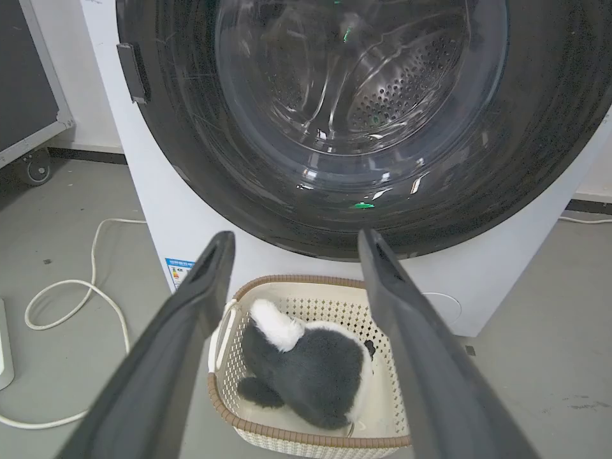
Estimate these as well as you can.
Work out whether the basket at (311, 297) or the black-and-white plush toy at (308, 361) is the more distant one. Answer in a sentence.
Given the basket at (311, 297) and the black-and-white plush toy at (308, 361), the farther one from the lens is the basket.
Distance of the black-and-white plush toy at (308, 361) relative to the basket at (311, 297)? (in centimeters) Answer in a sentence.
Between the basket at (311, 297) and the black-and-white plush toy at (308, 361), the distance is 11.7 centimeters.
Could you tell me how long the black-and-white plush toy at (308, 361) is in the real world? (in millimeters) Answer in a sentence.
Taking its longest dimension, the black-and-white plush toy at (308, 361) measures about 205 millimeters.
